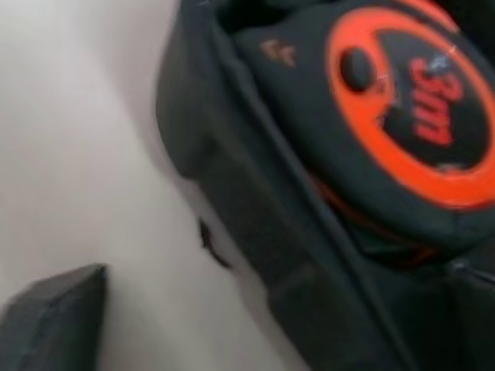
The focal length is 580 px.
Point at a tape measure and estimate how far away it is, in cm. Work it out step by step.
Pixel: (396, 115)
Opposite edges: (330, 3), (474, 244)
Span in pixels = sqrt((474 - 330)^2 + (244 - 3)^2) = 281 px
Real span ≈ 5.2 cm
Depth = focal length * real span / span in pixels = 580 * 5.2 / 281 = 10.7 cm
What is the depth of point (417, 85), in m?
0.11
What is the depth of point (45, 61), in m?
0.11
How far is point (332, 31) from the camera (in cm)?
10.3
